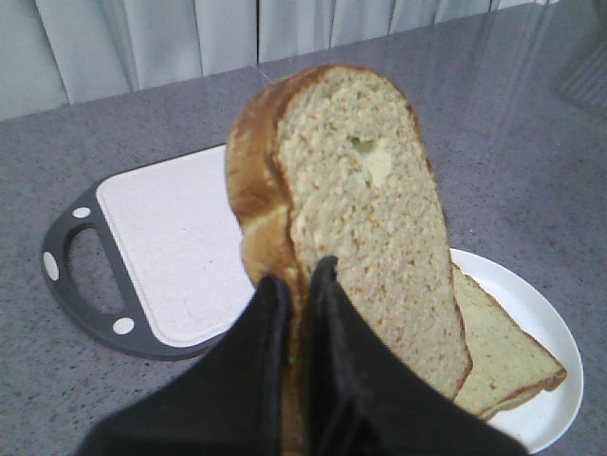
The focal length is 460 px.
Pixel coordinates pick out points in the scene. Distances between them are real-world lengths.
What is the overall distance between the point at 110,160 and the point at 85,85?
147 mm

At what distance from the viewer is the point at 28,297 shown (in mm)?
390

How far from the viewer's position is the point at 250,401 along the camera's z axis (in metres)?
0.066

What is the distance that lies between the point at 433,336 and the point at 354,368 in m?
0.107

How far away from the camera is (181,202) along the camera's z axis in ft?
1.564

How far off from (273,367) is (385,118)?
0.336 feet

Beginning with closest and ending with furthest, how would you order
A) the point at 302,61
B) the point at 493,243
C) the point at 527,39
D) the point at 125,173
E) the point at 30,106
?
the point at 493,243
the point at 125,173
the point at 30,106
the point at 302,61
the point at 527,39

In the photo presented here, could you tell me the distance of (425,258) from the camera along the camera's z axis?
175 millimetres

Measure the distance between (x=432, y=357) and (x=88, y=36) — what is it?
0.581m

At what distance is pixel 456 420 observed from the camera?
66 mm

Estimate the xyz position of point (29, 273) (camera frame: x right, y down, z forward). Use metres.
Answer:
(-0.240, 0.058, 0.410)

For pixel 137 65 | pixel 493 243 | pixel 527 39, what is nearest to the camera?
pixel 493 243

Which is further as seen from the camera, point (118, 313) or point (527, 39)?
point (527, 39)

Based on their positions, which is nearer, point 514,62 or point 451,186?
point 451,186

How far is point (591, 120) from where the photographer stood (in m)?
0.650

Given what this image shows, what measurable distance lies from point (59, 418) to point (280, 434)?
31.0 cm

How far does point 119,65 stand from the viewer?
0.627m

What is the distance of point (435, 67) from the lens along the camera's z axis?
758 mm

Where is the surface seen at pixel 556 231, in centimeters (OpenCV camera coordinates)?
(25.6, 2.5, 47.6)

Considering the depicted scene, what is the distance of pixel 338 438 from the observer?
74 millimetres

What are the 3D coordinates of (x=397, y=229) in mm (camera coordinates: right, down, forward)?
(32, 8, 160)

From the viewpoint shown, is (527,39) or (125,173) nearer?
(125,173)

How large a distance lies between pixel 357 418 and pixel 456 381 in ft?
0.473
